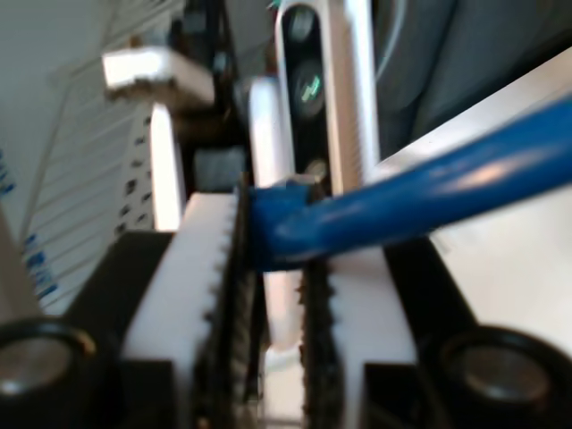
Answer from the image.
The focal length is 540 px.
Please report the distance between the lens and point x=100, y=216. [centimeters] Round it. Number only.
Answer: 301
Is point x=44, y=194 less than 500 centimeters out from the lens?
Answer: Yes
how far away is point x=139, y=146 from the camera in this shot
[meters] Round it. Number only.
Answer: 3.05
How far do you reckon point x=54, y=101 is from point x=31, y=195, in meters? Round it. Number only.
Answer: 0.53
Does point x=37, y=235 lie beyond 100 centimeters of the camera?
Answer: Yes
